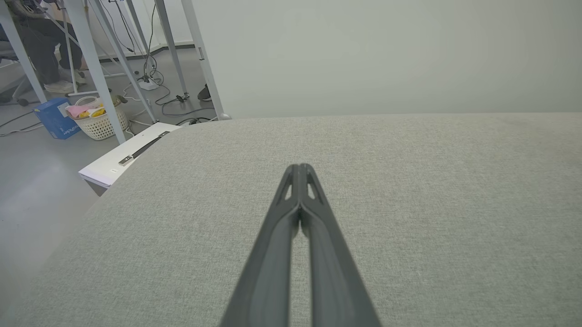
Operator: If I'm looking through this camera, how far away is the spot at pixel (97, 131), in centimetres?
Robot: 106.3 centimetres.
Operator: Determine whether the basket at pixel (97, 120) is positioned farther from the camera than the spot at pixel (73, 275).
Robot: Yes.
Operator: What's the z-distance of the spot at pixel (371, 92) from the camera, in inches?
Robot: 23.4 inches.
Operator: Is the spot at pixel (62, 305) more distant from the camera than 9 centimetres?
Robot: Yes.
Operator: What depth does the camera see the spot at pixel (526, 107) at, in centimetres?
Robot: 55.1 centimetres.
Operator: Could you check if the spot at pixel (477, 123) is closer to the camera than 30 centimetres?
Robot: No.
